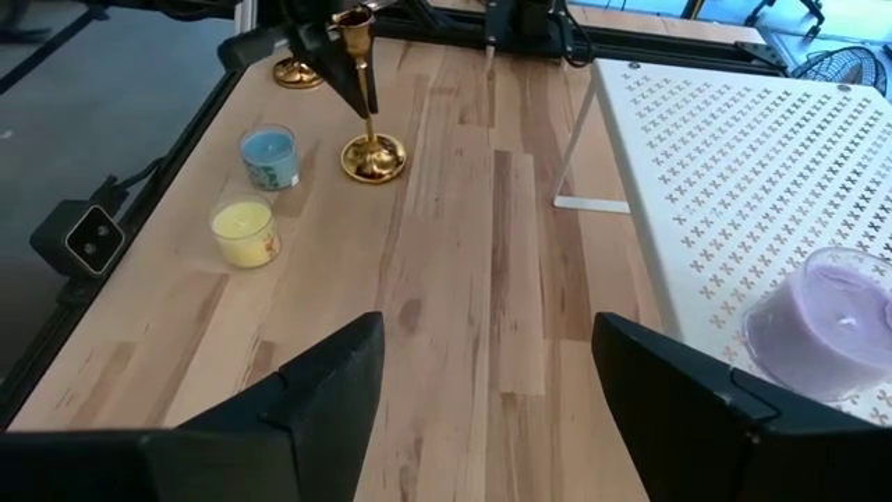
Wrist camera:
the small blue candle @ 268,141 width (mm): 48
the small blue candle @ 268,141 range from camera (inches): 17
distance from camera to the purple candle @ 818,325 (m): 0.17
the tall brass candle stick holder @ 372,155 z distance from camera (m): 0.47
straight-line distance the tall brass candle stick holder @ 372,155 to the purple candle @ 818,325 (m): 0.39
